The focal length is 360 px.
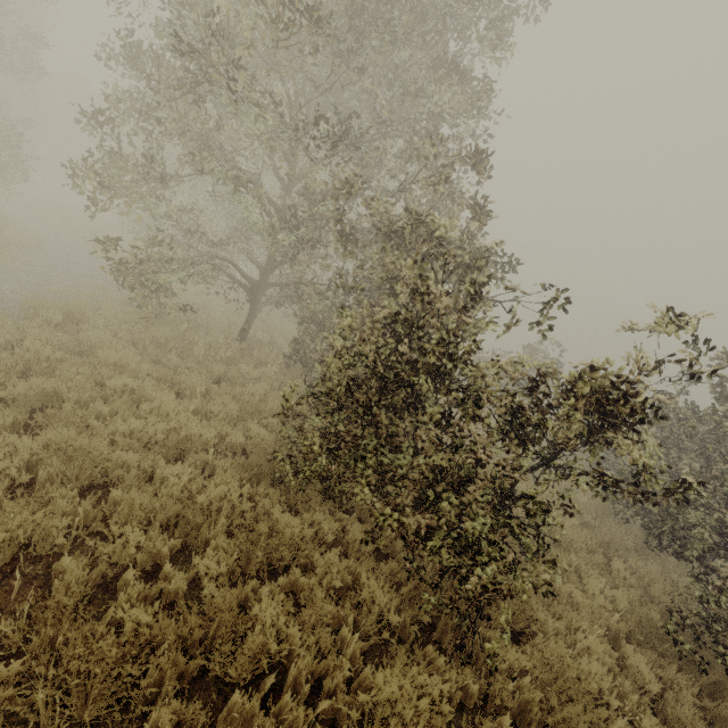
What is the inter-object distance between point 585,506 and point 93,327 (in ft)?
45.8

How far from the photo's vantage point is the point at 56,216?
2308 centimetres

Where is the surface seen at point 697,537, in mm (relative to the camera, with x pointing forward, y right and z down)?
(6672, 6119, 3180)

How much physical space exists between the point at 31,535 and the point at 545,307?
568 cm

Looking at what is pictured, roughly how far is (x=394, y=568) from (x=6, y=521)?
169 inches

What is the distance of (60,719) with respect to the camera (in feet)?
8.19

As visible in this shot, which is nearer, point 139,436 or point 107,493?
point 107,493

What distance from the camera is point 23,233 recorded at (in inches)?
656

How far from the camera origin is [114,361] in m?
7.30

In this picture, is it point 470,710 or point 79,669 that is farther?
point 470,710

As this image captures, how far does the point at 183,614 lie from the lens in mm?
3389

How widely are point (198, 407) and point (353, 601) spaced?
493 centimetres

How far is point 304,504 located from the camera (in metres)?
5.48

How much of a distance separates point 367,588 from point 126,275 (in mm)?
8708

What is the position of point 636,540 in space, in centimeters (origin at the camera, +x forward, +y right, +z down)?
(916, 686, 445)

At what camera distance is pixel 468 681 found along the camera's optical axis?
383 cm

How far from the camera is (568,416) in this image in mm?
3576

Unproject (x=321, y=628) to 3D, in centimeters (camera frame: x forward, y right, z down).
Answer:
(399, -47, 290)

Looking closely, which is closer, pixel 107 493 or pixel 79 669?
pixel 79 669

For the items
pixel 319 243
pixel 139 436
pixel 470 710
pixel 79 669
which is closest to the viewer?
pixel 79 669

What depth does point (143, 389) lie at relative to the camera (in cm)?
714

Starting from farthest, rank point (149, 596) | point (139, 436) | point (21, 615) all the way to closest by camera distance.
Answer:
1. point (139, 436)
2. point (149, 596)
3. point (21, 615)

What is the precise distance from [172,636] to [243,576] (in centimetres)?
147
